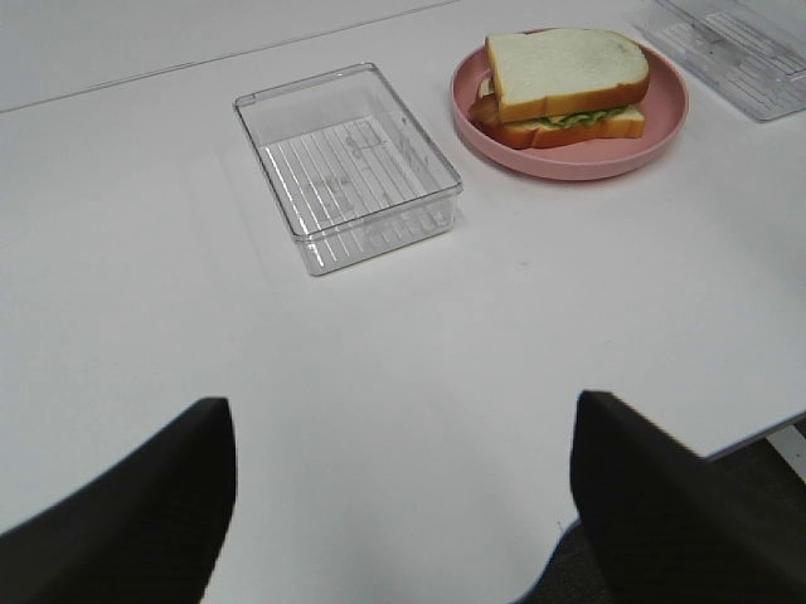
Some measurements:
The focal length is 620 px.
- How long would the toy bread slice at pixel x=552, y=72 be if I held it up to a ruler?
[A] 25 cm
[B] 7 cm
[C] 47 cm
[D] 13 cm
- [D] 13 cm
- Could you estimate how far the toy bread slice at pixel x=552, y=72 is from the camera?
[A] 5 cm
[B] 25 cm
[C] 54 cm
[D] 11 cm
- [C] 54 cm
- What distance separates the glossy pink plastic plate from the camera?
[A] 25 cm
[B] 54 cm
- [B] 54 cm
